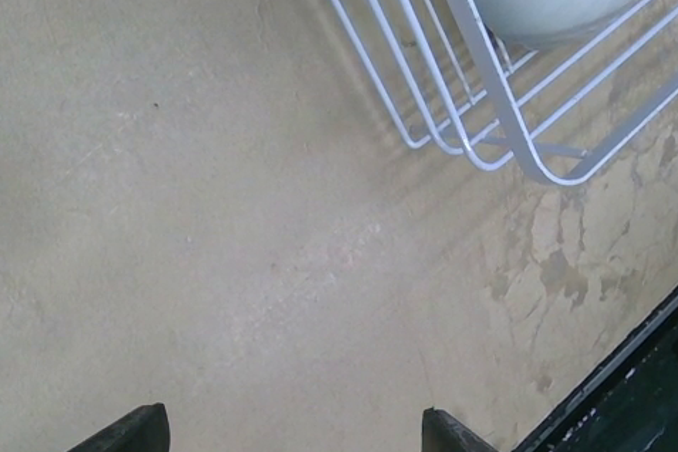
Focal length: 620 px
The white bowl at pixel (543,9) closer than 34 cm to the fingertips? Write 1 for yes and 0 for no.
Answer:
1
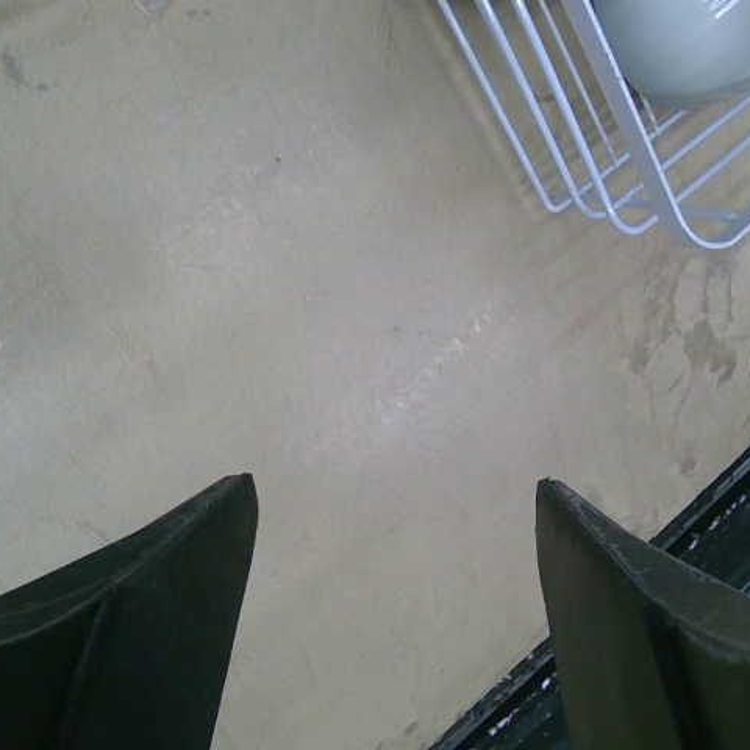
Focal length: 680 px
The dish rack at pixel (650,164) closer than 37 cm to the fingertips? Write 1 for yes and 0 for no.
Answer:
1
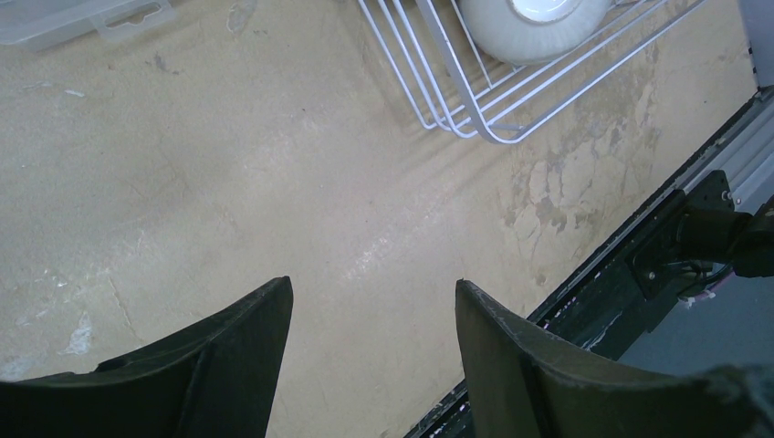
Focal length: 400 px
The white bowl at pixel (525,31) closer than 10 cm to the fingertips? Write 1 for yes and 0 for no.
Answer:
0
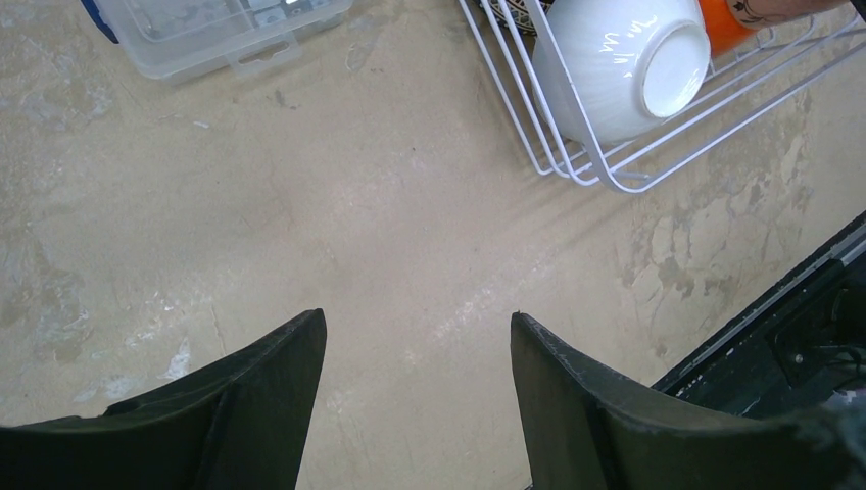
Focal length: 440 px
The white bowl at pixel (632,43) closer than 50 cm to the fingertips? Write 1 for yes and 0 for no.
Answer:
1
